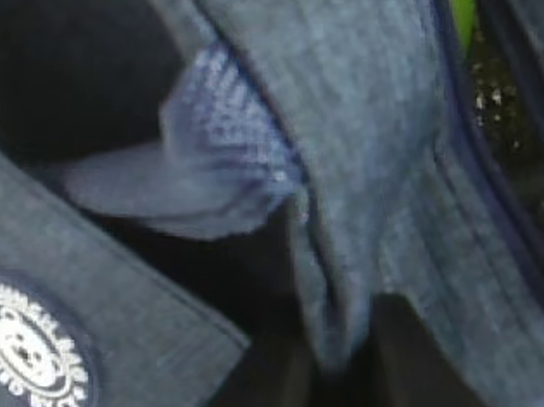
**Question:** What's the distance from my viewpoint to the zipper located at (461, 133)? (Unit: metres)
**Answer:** ~0.115 metres

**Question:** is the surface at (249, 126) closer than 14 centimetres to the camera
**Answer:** yes

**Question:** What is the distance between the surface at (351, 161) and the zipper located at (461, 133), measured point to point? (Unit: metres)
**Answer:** ~0.030 metres

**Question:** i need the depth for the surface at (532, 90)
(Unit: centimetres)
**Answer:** ~15.2 centimetres

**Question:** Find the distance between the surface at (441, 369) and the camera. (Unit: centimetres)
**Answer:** ~9.7 centimetres

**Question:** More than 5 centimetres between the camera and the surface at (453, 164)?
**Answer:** yes

